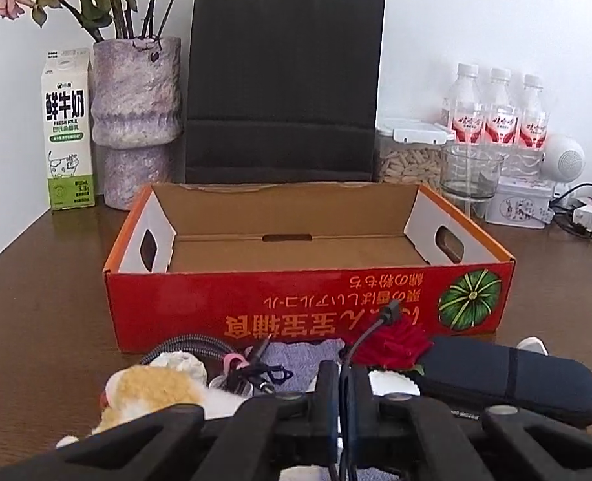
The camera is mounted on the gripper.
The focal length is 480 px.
lens-to-spot at (319, 8) distance = 58.0 cm
farther item, the open red cardboard box at pixel (309, 303) vs the black paper bag at pixel (284, 80) = the black paper bag
sensor-to-milk carton at pixel (68, 132) distance = 63.3 cm
the spot at (260, 164) or the spot at (532, 297) farther away = the spot at (260, 164)
3D distance between the black paper bag at pixel (284, 80) and the milk carton at pixel (68, 132) = 31.8 cm
camera-nearest of the spot at (433, 274) and the spot at (54, 30) = the spot at (433, 274)
